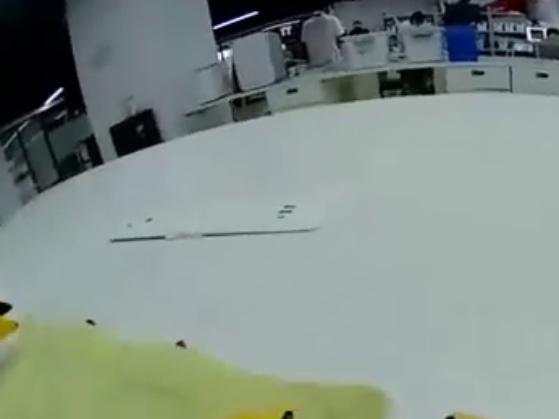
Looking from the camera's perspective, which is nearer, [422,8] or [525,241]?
[525,241]

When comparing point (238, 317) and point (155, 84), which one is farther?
point (155, 84)

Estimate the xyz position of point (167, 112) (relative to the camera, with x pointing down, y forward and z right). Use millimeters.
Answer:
(-808, 2654, -957)

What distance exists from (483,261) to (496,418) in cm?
11.1

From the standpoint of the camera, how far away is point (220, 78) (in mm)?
2418

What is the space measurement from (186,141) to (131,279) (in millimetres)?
719

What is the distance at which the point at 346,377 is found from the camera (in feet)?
0.471

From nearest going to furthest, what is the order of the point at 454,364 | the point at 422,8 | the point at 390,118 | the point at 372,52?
the point at 454,364
the point at 390,118
the point at 372,52
the point at 422,8

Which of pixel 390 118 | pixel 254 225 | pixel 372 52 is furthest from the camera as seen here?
pixel 372 52

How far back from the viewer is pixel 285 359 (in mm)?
166

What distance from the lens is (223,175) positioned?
1.667ft

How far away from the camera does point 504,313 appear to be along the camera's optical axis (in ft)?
0.470

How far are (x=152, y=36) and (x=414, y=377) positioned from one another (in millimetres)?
3038

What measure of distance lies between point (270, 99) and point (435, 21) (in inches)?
181.00

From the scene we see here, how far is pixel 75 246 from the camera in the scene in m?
0.460

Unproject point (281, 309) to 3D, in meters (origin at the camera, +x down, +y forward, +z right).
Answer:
(0.061, 0.203, 0.000)

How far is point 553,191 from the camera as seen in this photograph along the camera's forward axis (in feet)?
0.766

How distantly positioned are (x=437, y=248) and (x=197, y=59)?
3.217 meters

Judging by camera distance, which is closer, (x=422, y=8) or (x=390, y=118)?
(x=390, y=118)

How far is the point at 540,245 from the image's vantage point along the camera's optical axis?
0.586ft

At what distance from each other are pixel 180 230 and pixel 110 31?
296.7cm

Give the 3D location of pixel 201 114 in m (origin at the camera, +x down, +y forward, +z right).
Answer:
(-0.854, 2.931, -0.727)

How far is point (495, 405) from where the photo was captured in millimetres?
102
